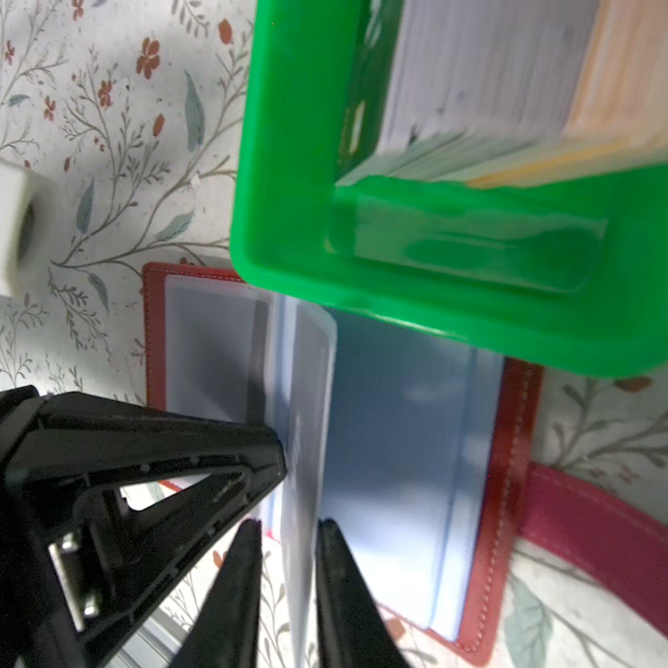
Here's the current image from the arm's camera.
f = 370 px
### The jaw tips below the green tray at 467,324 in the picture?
Yes

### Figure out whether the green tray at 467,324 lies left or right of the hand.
Right

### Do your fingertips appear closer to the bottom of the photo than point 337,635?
No

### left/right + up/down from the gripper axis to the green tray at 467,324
37 mm right, then 54 mm up

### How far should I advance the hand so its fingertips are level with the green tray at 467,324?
~5 mm

